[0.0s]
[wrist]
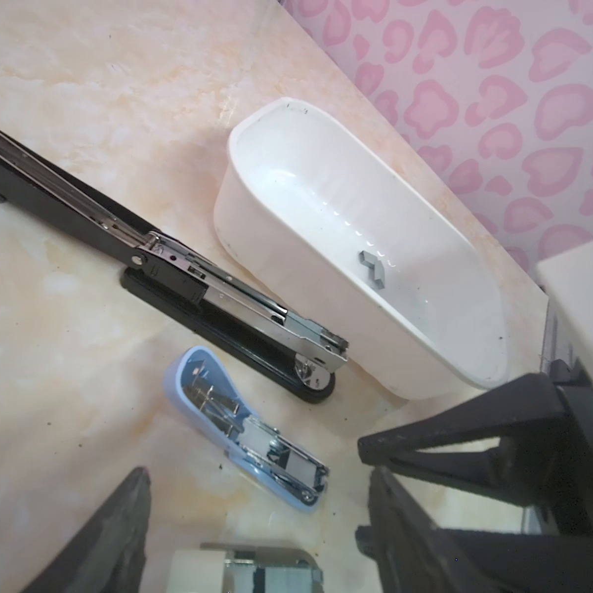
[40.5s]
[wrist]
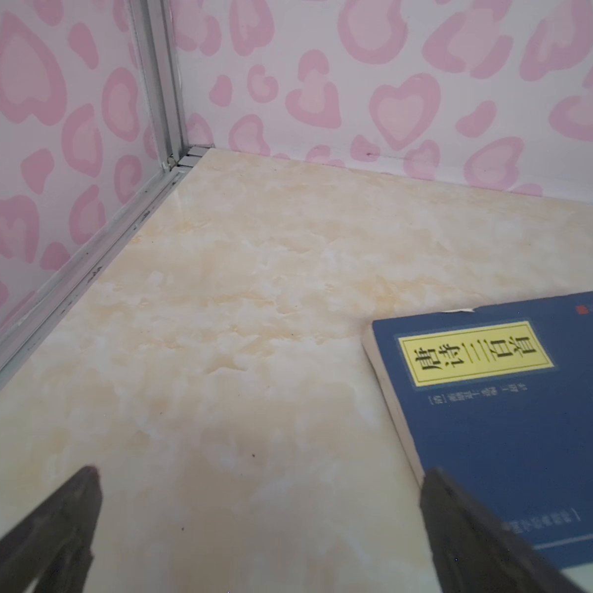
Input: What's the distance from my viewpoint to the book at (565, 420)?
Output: about 185 mm
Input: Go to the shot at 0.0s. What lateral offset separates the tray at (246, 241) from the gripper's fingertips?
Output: 5 mm left
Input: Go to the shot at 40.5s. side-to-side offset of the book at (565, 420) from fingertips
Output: 174 mm right
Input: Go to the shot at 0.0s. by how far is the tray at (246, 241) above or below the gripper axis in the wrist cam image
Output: 17 mm up
